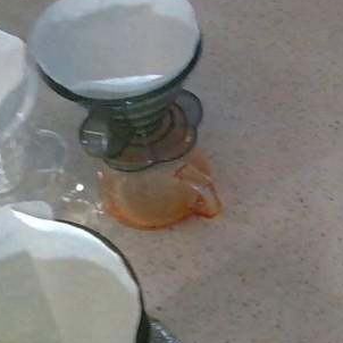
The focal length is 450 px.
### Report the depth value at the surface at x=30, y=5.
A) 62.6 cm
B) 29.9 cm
A)

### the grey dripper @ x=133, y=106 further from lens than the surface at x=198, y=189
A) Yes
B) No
B)

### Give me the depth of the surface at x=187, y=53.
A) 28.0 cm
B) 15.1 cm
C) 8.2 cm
A)

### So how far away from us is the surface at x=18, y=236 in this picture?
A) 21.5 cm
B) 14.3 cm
A)

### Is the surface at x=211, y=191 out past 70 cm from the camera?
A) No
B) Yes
A)

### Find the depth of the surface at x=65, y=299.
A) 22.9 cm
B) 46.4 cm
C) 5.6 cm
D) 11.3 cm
A)

